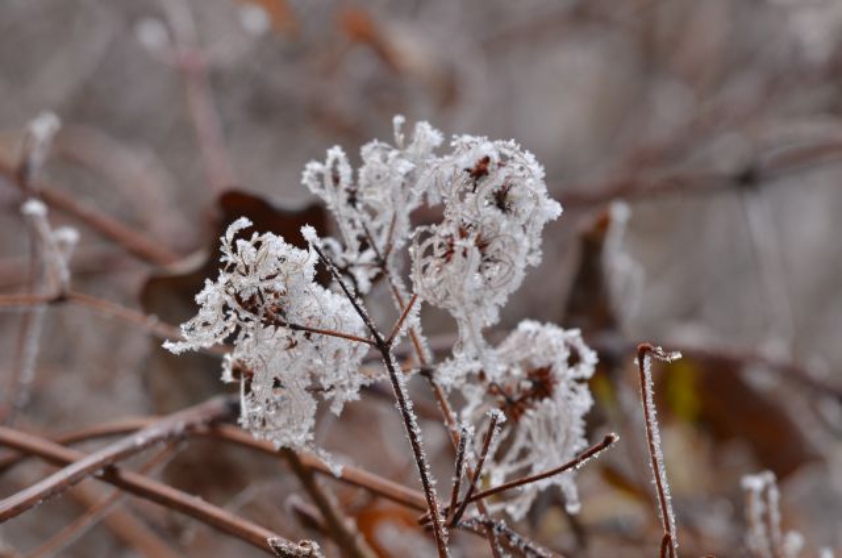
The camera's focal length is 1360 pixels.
From where this photo was taken, how far away is the brown branch @ <551, 471>? Use cm.
23.1 cm.
Say the depth of the spot at pixel <501, 246>. Use cm.
23.6 cm.
Camera distance of the thin stem @ <436, 388>? Use cm.
25.8 cm.
